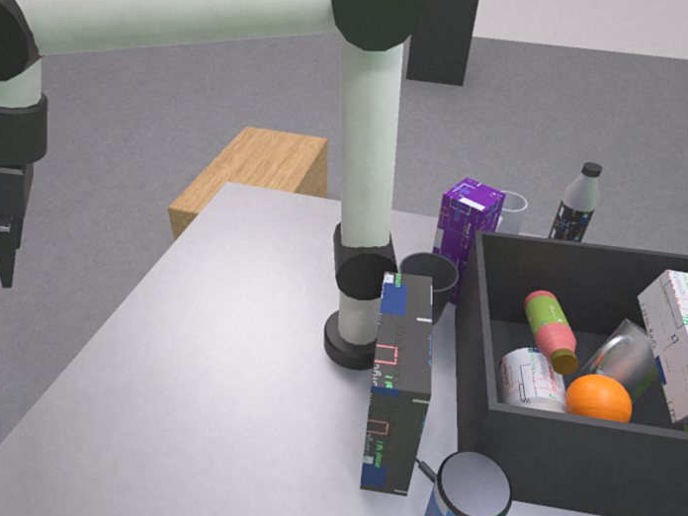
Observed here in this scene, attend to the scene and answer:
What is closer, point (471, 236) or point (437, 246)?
point (471, 236)

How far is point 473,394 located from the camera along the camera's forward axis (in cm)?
58.3

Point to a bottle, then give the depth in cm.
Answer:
(577,206), 87.5 cm

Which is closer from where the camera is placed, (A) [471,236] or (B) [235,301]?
(A) [471,236]

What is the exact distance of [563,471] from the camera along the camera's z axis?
1.769 ft

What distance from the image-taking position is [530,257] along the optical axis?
726mm

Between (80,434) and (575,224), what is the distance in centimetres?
84.4

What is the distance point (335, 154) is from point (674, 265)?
2.216 metres

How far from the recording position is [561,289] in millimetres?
753

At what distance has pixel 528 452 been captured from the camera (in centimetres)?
52.8

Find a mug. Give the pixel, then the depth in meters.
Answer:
[626,360], 0.644 meters

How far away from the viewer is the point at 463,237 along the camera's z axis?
76.0 centimetres

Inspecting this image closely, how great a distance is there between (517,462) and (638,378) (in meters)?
0.222

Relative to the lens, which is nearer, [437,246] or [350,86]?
[350,86]

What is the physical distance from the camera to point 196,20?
437 millimetres

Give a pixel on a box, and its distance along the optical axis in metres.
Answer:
(398, 384), 0.472 metres

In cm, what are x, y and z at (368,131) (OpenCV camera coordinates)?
(2.5, -13.0, 51.2)

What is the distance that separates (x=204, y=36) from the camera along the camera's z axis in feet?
1.486

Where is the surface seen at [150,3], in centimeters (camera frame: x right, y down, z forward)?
(-16.7, -22.0, 42.9)

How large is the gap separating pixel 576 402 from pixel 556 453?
0.085m
